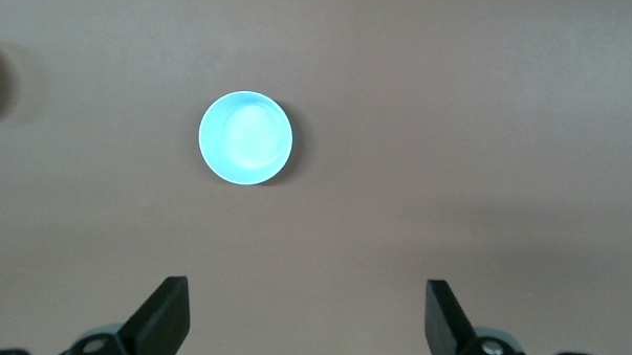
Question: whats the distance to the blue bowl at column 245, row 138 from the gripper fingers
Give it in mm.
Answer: 416

